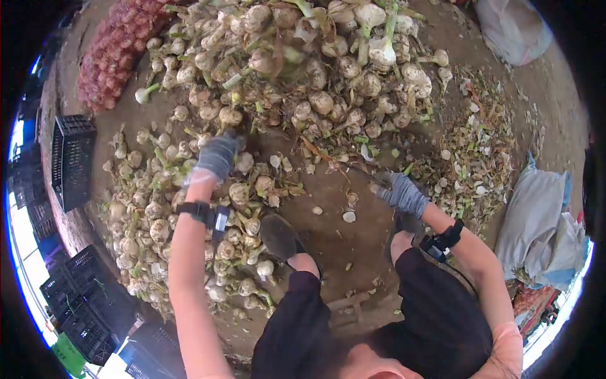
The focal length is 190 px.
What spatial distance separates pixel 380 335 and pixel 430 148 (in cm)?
53.5

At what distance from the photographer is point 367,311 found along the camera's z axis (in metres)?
0.57

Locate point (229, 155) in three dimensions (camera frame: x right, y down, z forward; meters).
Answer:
(-0.147, -0.074, 0.370)

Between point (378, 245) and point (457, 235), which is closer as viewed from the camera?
point (457, 235)

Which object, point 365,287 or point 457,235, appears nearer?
point 457,235

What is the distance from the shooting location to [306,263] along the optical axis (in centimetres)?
47.9

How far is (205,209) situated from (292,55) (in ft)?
1.01

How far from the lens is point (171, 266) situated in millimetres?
242

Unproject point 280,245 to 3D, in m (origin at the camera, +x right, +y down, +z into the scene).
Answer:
(-0.057, 0.139, 0.492)

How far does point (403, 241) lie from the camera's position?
16.61 inches

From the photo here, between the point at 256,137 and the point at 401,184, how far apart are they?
0.36m

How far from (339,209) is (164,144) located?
55.3cm

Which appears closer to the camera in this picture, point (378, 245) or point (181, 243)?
point (181, 243)

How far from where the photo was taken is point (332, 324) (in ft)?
2.02

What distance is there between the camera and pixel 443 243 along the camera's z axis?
0.30 m

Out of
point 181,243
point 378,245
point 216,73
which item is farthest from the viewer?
point 378,245

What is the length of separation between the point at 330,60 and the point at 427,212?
34.7 cm

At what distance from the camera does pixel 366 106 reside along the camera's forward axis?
1.321 feet

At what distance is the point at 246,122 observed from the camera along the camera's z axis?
0.46 metres

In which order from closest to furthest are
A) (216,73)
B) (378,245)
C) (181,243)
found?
1. (181,243)
2. (216,73)
3. (378,245)

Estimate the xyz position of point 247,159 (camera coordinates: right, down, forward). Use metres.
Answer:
(-0.137, -0.083, 0.466)

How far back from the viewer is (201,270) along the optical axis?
263 millimetres

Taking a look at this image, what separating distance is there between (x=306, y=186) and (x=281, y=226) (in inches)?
4.87
